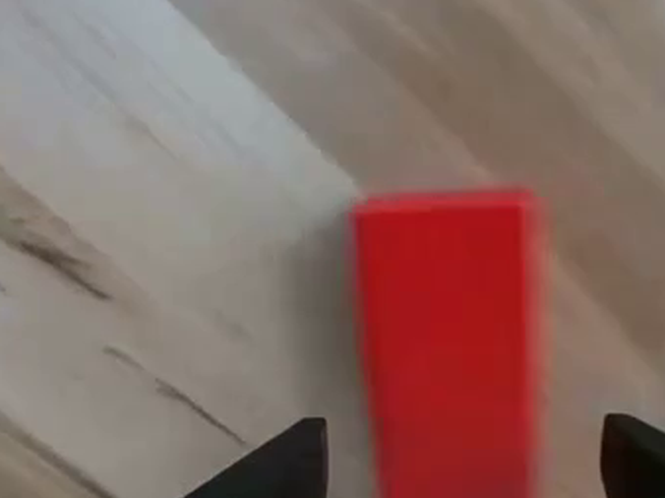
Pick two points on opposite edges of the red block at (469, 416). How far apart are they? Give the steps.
True size ~ 2.8 cm
Opposite edges: (373, 418), (534, 416)
Apparent size = sqrt((534 - 373)**2 + (418 - 416)**2) = 161 px
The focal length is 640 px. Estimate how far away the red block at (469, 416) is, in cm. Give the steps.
Distance from the camera = focal length * true size / apparent size = 640 * 2.8 / 161 = 11.1 cm
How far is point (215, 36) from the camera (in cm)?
10.2
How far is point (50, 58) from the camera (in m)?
0.105
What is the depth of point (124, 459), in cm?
13.4
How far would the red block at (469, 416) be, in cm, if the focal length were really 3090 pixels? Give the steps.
Distance from the camera = focal length * true size / apparent size = 3090 * 2.8 / 161 = 53.7 cm
